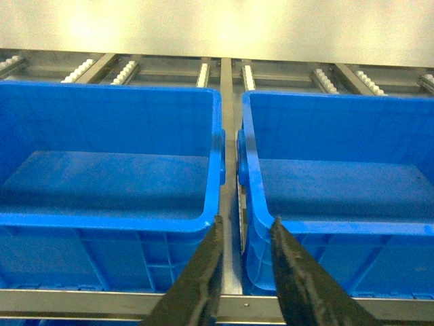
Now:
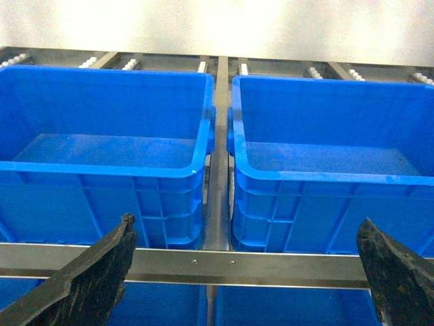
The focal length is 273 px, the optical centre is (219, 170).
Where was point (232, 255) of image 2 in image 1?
[246, 298]
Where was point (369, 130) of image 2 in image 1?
[385, 146]
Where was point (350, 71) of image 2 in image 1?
[358, 74]
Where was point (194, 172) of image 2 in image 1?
[207, 224]
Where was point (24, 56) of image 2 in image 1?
[17, 58]
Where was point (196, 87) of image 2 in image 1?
[202, 104]
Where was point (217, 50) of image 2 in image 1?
[219, 51]
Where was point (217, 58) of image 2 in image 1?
[219, 59]
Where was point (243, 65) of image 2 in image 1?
[247, 67]
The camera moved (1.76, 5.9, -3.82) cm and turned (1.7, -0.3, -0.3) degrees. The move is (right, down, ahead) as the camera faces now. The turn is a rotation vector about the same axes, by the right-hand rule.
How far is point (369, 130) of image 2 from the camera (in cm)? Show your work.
In image 1: (385, 146)
Lens distortion: small
Corrected for the turn = (385, 146) rotated by (-1.7, 0.3, 0.3) degrees = (387, 155)
Disparity in y = 155 - 130 = 25 px
Pixels from centre = 155 - 170 = -15 px
Depth = (focal length * move down - pixels from centre * move ahead) / disparity = (273 * 5.9 - (-15) * (-3.82)) / 25 = (1610.7 - 57.3) / 25 = 1553.4 / 25 = 62.1 cm
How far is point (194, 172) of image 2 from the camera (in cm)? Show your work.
In image 1: (207, 224)
Lens distortion: small
Corrected for the turn = (207, 224) rotated by (-1.7, 0.3, 0.3) degrees = (208, 232)
Disparity in y = 232 - 172 = 60 px
Pixels from centre = 232 - 170 = 62 px
Depth = (focal length * move down - pixels from centre * move ahead) / disparity = (273 * 5.9 - 62 * (-3.82)) / 60 = (1610.7 - (-236.84)) / 60 = 1847.54 / 60 = 30.8 cm
